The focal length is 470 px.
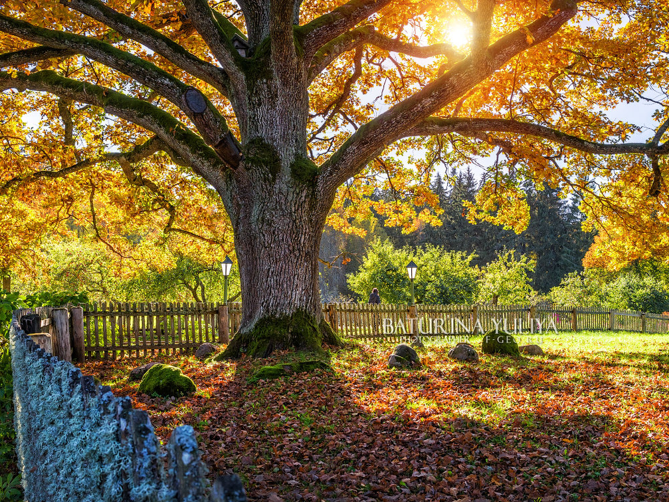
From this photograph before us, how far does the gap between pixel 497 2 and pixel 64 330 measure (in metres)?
10.2

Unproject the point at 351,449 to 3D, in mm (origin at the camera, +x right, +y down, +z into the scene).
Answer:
(169, 1922, 4498)

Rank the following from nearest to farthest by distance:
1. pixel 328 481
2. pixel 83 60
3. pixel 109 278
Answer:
pixel 328 481 < pixel 83 60 < pixel 109 278

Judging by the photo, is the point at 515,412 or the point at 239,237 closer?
the point at 515,412

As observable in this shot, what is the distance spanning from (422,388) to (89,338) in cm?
855

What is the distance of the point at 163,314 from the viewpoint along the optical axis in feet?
40.3

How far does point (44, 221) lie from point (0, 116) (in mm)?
4635

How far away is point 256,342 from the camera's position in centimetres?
842

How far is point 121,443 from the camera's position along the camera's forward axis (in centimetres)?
174

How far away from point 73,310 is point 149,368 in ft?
13.2

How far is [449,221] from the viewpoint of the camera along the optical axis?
5956 cm

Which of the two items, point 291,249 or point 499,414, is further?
point 291,249

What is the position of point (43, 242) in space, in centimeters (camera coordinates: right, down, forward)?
(-1430, -42, 2311)

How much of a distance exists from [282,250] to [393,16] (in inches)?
254

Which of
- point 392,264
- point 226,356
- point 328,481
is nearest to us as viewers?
point 328,481

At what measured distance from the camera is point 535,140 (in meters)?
12.5

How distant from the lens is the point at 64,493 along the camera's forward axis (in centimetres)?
251

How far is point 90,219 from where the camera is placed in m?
18.0

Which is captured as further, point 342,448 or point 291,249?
point 291,249

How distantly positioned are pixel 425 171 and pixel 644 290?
24.8 metres

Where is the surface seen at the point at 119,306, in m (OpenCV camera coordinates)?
(-5.44, 1.42, 11.89)

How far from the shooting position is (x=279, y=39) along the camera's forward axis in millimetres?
8400

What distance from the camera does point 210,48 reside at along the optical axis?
8.98m
